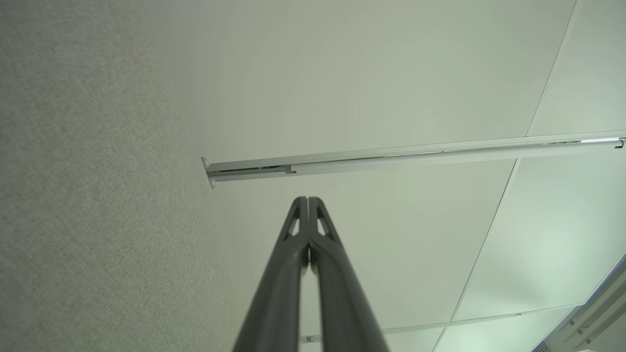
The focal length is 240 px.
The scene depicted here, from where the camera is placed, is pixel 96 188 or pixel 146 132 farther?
pixel 146 132

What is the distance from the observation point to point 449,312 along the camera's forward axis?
1.23m

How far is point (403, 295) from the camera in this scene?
3.664ft

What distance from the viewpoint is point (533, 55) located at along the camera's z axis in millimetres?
637

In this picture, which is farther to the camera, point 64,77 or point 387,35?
point 387,35

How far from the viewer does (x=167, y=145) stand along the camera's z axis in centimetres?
27.7

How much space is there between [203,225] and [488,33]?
81.6 cm

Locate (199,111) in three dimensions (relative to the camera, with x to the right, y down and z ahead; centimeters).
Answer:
(-31.0, -20.6, 64.8)

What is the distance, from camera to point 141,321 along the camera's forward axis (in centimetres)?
19.9

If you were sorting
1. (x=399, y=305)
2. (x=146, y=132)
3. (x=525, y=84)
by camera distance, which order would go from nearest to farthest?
(x=146, y=132), (x=525, y=84), (x=399, y=305)

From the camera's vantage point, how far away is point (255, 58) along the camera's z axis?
0.60 metres

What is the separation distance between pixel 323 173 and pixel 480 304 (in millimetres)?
1141

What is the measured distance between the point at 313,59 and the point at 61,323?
647mm

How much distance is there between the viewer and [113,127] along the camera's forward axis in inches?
7.66

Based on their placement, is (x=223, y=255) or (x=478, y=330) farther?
(x=478, y=330)

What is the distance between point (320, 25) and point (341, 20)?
2.06 inches

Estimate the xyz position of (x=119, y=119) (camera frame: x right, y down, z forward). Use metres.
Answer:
(-0.169, -0.059, 0.202)

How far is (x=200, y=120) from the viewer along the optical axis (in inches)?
26.00

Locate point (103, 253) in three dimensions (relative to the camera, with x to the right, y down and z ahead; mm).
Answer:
(-155, 49, 171)

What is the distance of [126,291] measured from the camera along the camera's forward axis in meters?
0.19

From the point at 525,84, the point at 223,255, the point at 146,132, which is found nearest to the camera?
the point at 146,132

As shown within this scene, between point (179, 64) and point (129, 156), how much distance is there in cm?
49.6

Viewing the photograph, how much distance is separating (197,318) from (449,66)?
799mm
